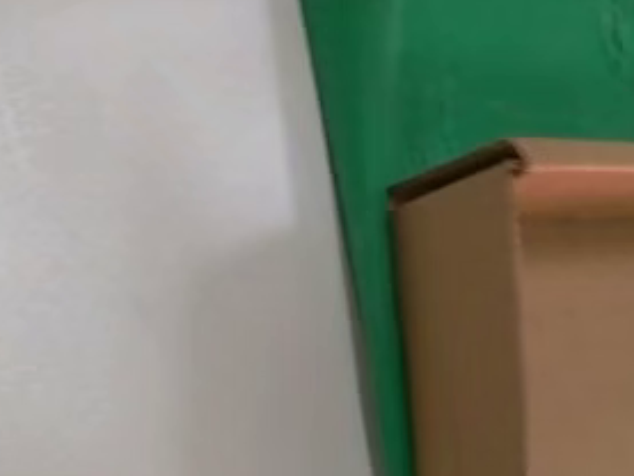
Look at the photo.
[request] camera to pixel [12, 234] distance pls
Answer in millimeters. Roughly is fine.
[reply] 188 millimeters
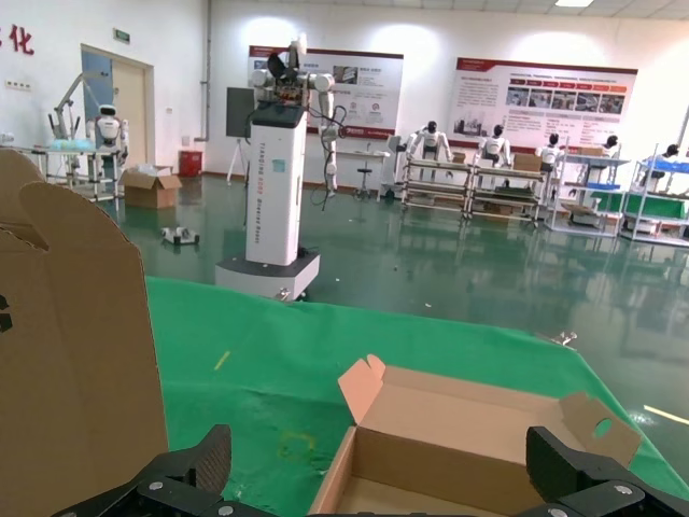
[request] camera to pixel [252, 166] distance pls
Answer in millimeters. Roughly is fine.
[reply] 2394 millimeters
